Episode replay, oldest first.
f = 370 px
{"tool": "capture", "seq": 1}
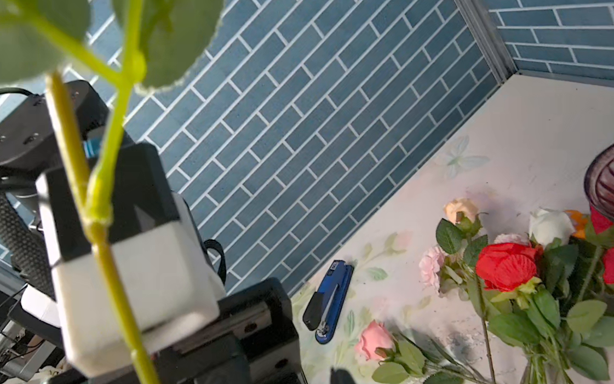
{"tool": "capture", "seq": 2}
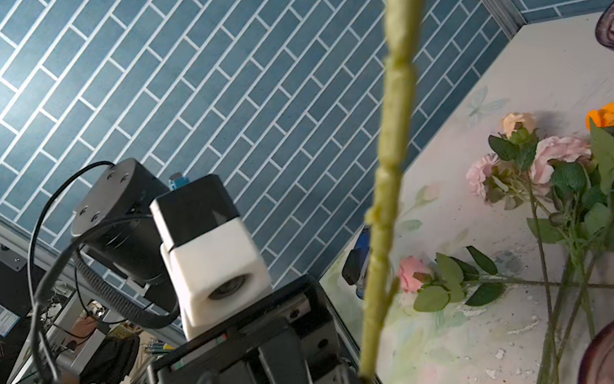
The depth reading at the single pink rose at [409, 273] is sixty-one centimetres.
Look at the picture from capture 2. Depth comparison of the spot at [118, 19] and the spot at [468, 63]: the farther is the spot at [468, 63].
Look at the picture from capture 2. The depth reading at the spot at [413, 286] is sixty centimetres.
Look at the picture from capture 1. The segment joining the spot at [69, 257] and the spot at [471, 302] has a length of sixty-one centimetres.
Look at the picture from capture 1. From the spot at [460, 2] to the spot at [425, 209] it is forty-one centimetres.
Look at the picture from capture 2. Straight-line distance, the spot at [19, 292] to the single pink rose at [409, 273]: eighty-five centimetres.
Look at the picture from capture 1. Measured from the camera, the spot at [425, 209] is seventy-six centimetres away.
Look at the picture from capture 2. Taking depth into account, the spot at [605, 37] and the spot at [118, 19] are seventy-two centimetres apart.
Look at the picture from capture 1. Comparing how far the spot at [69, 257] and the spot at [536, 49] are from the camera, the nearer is the spot at [69, 257].
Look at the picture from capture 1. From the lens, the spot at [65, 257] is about eight centimetres away.
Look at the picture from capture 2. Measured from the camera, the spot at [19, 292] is eighty centimetres away.
